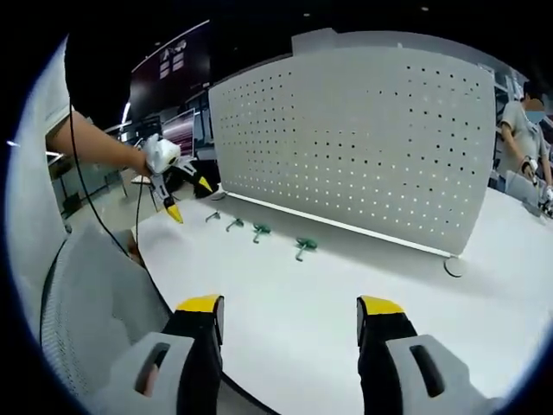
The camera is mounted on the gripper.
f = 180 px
range to the spot at pixel (261, 223) (cm): 43.5
real distance the spot at pixel (333, 239) to the spot at pixel (193, 316) (cm): 31.6
the spot at pixel (333, 239) camera depth (cm): 35.9
sensor-to-spot at pixel (213, 279) distance (cm): 28.3
viewer distance to the spot at pixel (193, 316) (cm): 7.8
